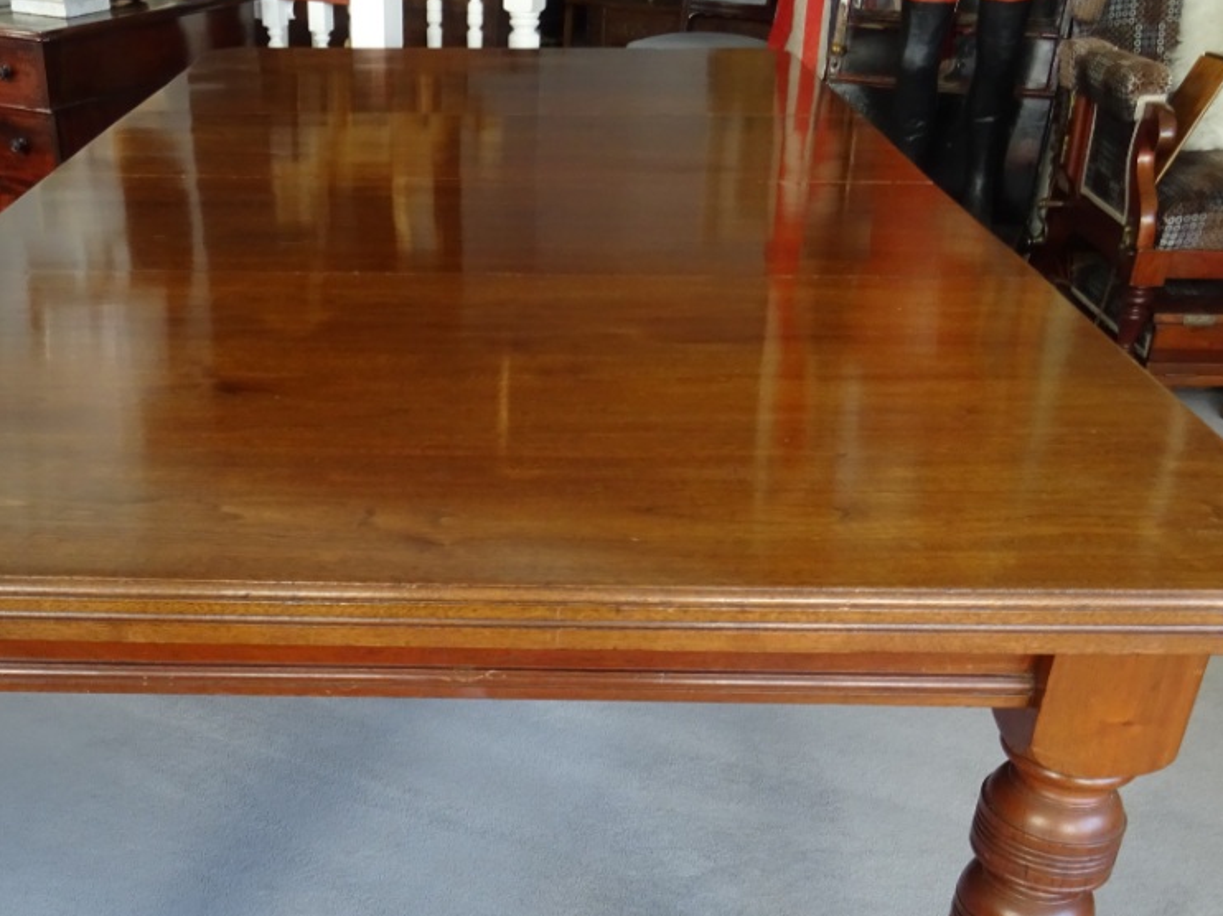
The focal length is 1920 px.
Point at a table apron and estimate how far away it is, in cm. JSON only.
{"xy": [473, 671], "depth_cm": 143.1}
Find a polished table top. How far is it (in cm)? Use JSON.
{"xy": [480, 493], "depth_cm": 142.1}
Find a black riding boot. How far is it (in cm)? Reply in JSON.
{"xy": [989, 104], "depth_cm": 361.0}
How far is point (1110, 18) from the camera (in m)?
3.42
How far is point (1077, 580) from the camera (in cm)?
132.5
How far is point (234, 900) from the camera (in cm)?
199.3
